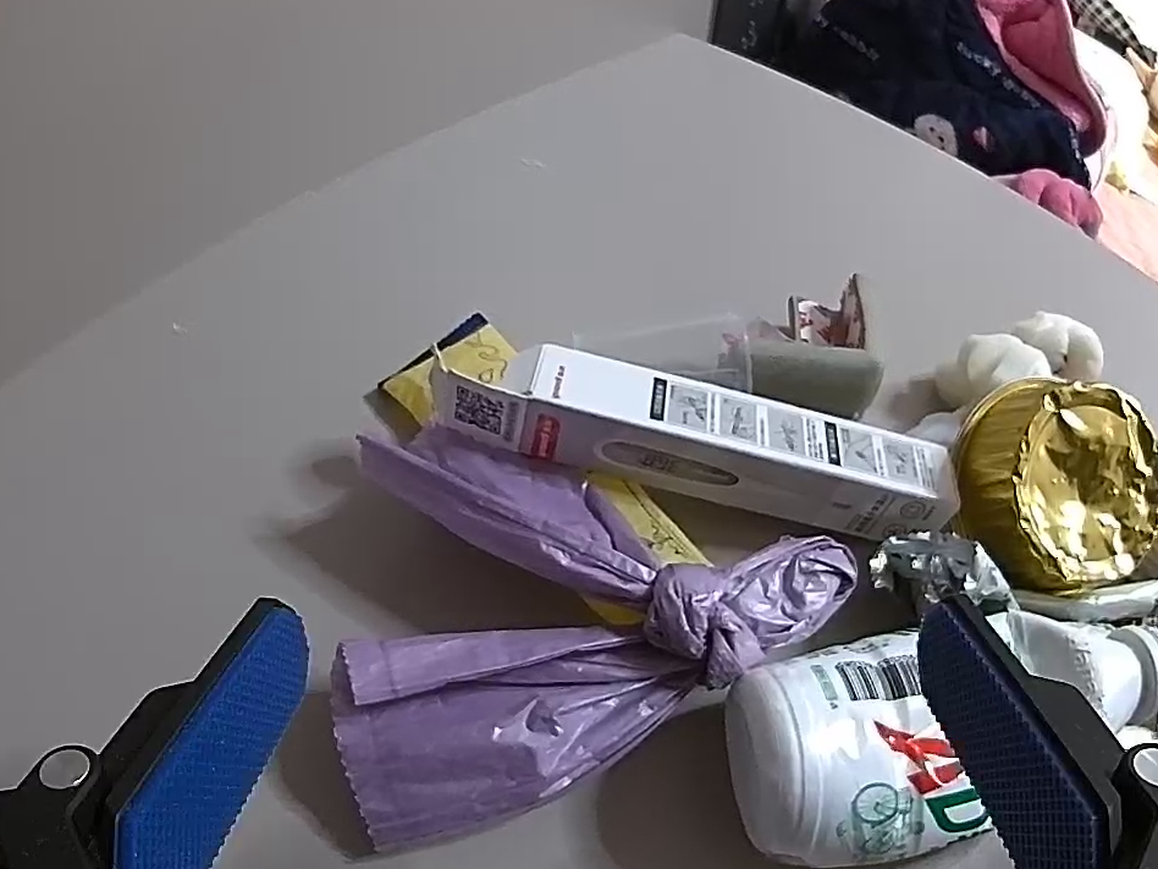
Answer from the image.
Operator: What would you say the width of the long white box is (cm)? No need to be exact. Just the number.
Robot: 4
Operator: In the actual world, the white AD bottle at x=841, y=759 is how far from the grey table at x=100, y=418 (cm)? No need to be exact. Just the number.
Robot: 28
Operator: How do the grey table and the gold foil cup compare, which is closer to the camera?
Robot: gold foil cup
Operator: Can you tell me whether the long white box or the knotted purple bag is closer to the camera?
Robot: knotted purple bag
